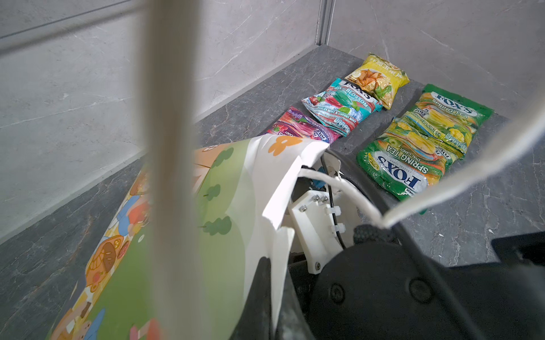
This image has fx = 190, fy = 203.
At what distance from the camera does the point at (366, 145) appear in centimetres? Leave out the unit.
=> 41.1
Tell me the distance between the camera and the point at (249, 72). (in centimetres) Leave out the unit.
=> 54.6
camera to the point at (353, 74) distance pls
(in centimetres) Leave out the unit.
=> 48.0
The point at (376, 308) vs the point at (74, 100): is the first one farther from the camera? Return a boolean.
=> False
